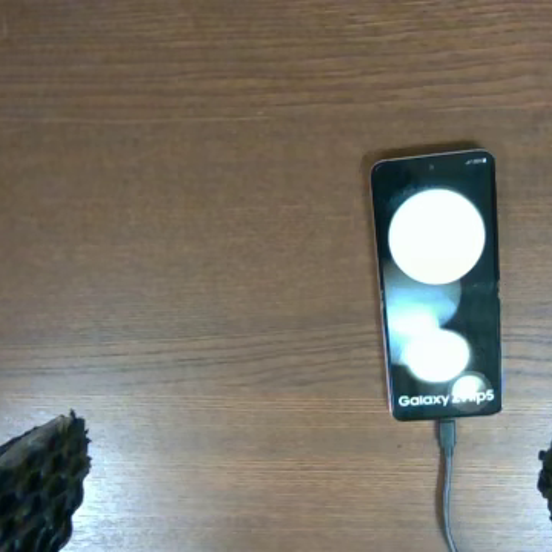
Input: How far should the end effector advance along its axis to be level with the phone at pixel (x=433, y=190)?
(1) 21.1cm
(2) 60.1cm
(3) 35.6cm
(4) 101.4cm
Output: 1
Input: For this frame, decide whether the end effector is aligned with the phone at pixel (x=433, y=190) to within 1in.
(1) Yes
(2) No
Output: 2
